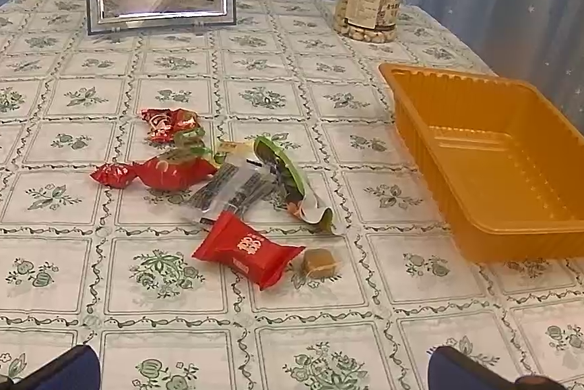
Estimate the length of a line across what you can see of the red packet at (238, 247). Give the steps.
Actual size ~ 6.1 cm
Opposite edges: (208, 233), (284, 269)
Size in pixels = sqrt((284 - 208)**2 + (269 - 233)**2) = 84 px
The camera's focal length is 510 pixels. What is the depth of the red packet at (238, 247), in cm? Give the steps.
Distance from the camera = focal length * actual size / size in pixels = 510 * 6.1 / 84 = 37.0 cm
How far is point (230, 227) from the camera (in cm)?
36.6
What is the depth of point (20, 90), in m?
0.53
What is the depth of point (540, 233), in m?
0.34
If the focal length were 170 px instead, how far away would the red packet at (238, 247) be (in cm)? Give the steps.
Distance from the camera = focal length * actual size / size in pixels = 170 * 6.1 / 84 = 12.3 cm
